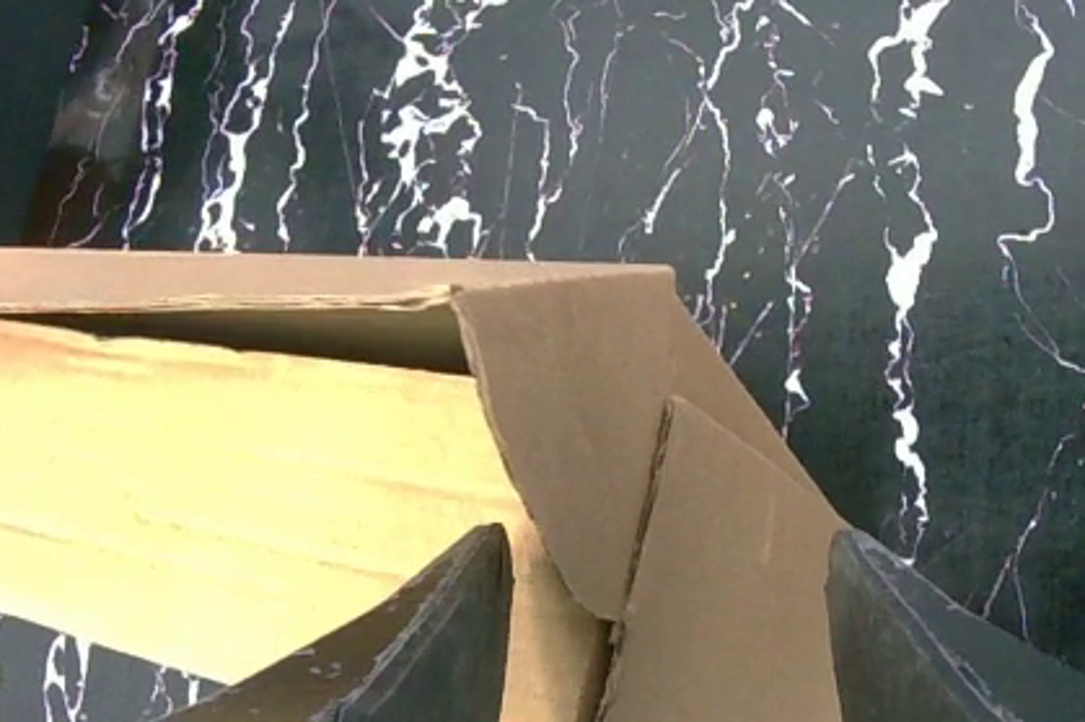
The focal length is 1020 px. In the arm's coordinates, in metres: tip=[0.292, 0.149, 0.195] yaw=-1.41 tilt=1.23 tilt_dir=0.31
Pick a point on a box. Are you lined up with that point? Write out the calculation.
Box: pixel (671, 531)
Spot straight below the gripper: (717, 575)
Gap right in the image ≈ -0.004 m
Gap up in the image ≈ 0.006 m
Image right, in the arm's axes = (cos(yaw), sin(yaw)) = (cos(-1.41), sin(-1.41)) = (0.160, -0.987)
Image up, in the arm's axes = (-sin(yaw), cos(yaw)) = (0.987, 0.160)
Move = gap right × image right + gap up × image up = -0.004 × (0.160, -0.987) + 0.006 × (0.987, 0.160) = (0.005, 0.005) m
New position = tip + move = (0.292, 0.149) + (0.005, 0.005) = (0.297, 0.154) m
Length of the move = √(0.005² + 0.005²) = 0.007 m
Lined up (within 0.02 m)? 0.007 < 0.02, so yes
